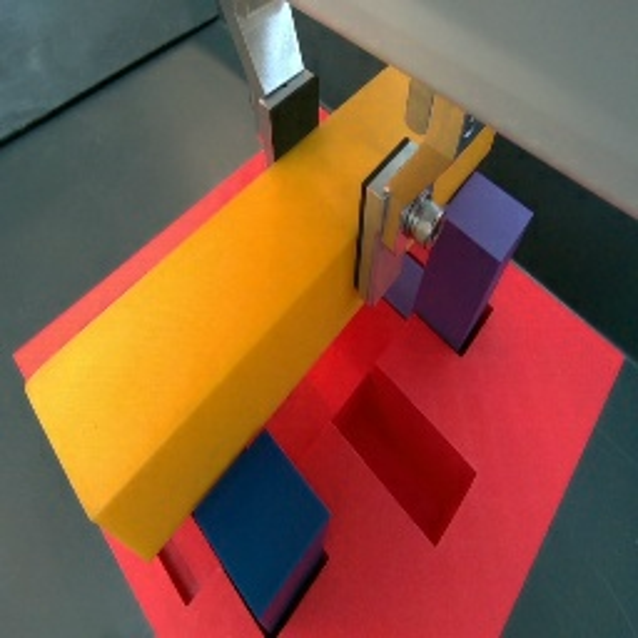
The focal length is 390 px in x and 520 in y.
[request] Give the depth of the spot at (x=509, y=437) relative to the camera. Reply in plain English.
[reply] The spot at (x=509, y=437) is at a depth of 18.6cm.
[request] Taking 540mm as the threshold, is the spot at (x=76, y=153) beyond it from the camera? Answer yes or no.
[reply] no
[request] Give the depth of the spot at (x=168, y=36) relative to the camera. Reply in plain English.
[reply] Looking through the camera, the spot at (x=168, y=36) is about 41.1cm away.
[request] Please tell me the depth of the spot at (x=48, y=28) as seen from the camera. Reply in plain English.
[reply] The distance from the camera to the spot at (x=48, y=28) is 35.7cm.
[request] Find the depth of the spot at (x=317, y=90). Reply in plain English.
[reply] The spot at (x=317, y=90) lies at roughly 13.4cm from the camera.
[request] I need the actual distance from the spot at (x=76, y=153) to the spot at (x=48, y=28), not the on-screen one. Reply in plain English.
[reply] Between the spot at (x=76, y=153) and the spot at (x=48, y=28), the distance is 9.8cm.
